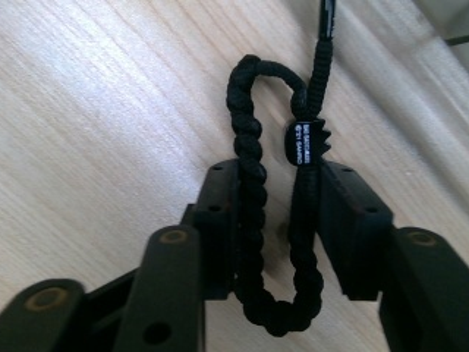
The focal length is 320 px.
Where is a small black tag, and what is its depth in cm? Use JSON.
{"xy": [307, 145], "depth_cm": 8.7}
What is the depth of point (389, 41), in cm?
9.6
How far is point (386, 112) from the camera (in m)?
0.10
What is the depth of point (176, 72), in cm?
10.0
